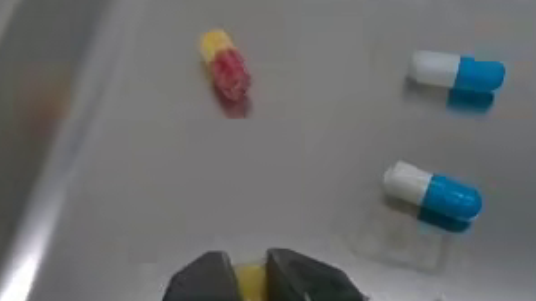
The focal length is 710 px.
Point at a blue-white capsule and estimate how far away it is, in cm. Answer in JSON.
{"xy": [428, 191], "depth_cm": 14.7}
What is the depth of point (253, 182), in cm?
16.3
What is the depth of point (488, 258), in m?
0.148
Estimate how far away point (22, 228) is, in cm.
16.1
